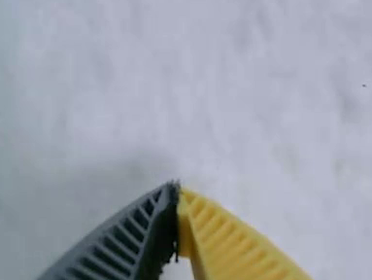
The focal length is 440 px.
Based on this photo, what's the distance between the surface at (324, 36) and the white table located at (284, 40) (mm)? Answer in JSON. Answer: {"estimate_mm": 13}
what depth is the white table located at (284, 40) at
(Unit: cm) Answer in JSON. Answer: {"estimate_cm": 13.4}
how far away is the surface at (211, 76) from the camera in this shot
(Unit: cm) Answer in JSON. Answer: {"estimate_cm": 13.5}
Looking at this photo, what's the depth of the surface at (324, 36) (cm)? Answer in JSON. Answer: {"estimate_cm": 13.4}
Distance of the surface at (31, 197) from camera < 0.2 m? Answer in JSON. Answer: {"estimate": true}
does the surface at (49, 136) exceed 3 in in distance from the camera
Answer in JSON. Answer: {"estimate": true}
